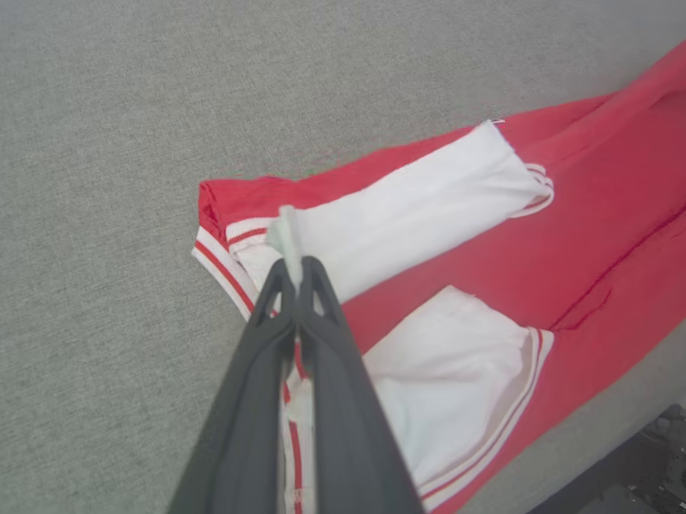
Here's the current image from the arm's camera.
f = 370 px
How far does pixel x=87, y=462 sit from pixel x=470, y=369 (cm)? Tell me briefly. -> About 20.0 centimeters, straight-line.
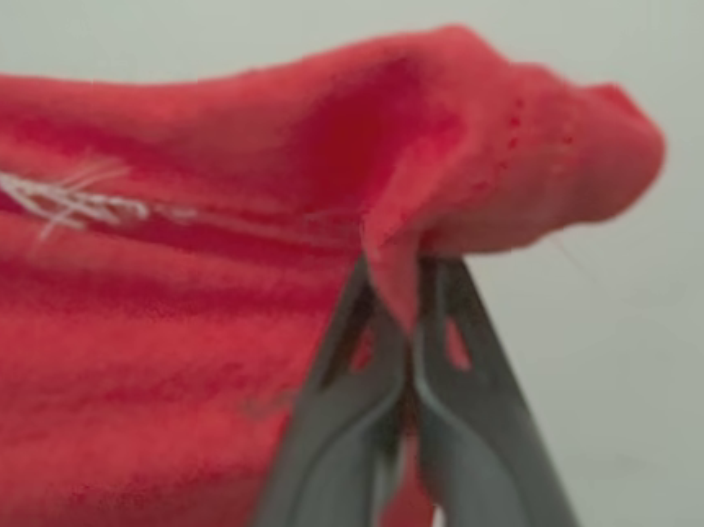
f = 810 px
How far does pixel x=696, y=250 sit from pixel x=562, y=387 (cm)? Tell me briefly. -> About 14.5 centimeters, straight-line.
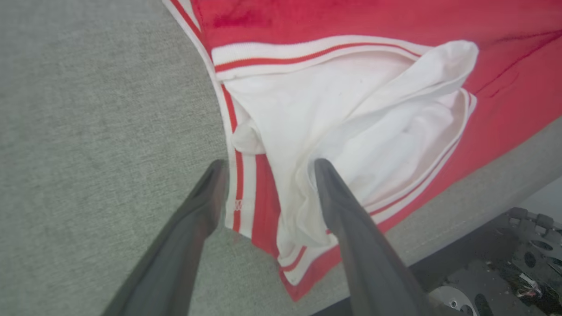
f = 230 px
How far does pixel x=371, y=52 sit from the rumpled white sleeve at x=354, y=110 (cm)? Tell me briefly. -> About 4.7 centimeters, straight-line.
